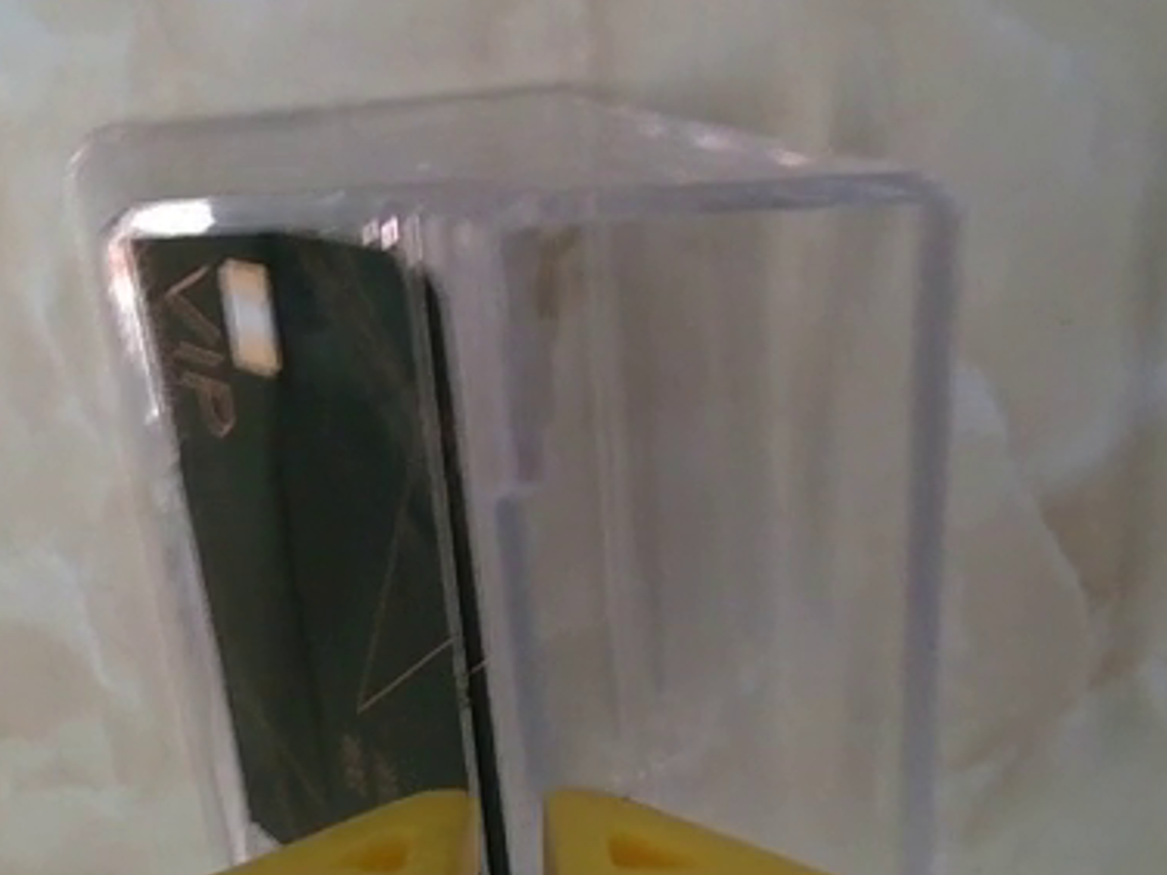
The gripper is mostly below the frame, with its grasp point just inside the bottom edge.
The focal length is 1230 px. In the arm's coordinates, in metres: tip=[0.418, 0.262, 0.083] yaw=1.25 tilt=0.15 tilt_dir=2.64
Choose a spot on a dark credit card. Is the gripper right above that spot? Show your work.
Dark credit card: pixel (305, 532)
Where the gripper would land: (506, 696)
Error right in the image ≈ -0.019 m
Error up in the image ≈ 0.010 m
Image right, in the arm's axes = (cos(yaw), sin(yaw)) = (cos(1.25), sin(1.25)) = (0.315, 0.949)
Image up, in the arm's axes = (-sin(yaw), cos(yaw)) = (-0.949, 0.315)
Move = error right · image right + error up · image up = -0.019 · (0.315, 0.949) + 0.010 · (-0.949, 0.315) = (-0.015, -0.015) m
Goal = tip + move = (0.418, 0.262) + (-0.015, -0.015) = (0.403, 0.247) m
Length of the move = √((-0.015)² + (-0.015)²) = 0.021 m
Lined up (within 0.02 m)? 0.021 ≥ 0.02, so no
